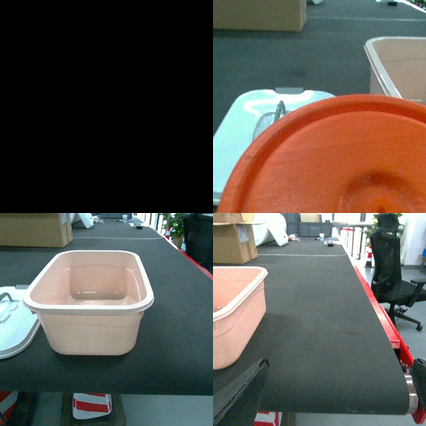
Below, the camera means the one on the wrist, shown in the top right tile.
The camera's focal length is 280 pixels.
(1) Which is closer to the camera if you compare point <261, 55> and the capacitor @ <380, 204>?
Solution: The capacitor @ <380, 204> is closest.
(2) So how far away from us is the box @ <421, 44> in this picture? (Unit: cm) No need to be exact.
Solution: It's about 56 centimetres away.
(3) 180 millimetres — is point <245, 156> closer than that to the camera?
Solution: yes
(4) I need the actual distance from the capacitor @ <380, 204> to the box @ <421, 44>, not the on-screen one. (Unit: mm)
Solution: About 537 millimetres, straight-line.
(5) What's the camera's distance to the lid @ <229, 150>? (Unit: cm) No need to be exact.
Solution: 45 centimetres from the camera.
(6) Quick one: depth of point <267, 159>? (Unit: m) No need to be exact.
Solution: Close to 0.08 metres.
